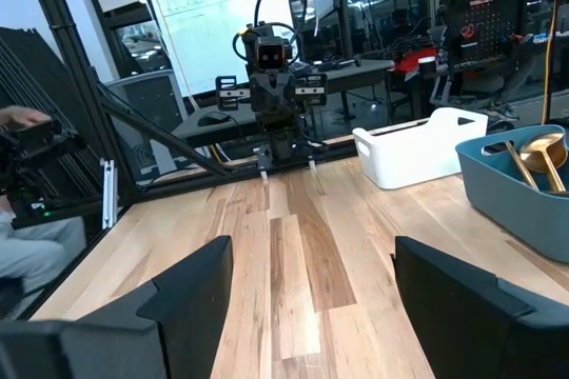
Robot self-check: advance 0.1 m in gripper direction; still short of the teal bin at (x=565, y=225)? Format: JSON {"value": true}
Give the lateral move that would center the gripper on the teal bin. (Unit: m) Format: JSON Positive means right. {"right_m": 0.237}
